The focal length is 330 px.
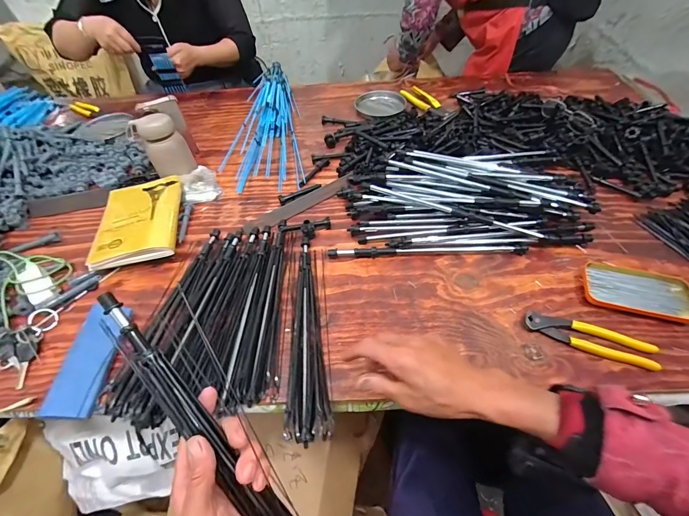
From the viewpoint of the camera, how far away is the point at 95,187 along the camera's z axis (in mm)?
726

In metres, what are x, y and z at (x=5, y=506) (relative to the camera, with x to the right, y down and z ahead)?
(-0.584, 0.429, 0.575)

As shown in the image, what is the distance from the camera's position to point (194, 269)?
567 millimetres

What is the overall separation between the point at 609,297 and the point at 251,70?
4.016 feet

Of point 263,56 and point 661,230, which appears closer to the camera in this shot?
point 661,230

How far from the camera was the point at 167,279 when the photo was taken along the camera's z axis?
575 millimetres

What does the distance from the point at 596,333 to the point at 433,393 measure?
0.306 metres

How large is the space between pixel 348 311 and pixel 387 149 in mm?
380

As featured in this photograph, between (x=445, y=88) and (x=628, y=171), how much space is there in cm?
48.8

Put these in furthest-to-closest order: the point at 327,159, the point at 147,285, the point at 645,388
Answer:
the point at 327,159, the point at 147,285, the point at 645,388

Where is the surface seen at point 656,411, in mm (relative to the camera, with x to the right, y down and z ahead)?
(257, 127, 275)

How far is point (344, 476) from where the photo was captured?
2.071ft

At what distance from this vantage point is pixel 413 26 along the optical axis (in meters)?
0.947

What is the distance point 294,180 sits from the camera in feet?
2.374

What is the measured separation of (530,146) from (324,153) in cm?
44.9

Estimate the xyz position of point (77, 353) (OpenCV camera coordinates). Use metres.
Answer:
(-0.378, 0.135, 0.473)

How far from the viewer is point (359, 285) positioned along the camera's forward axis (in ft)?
1.825

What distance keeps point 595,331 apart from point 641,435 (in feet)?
0.778

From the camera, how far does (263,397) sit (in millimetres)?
444

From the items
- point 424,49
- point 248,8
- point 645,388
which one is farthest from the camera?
point 248,8

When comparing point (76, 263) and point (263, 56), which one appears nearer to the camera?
point (76, 263)

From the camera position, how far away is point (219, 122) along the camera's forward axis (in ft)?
2.946

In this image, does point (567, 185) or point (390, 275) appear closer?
point (390, 275)
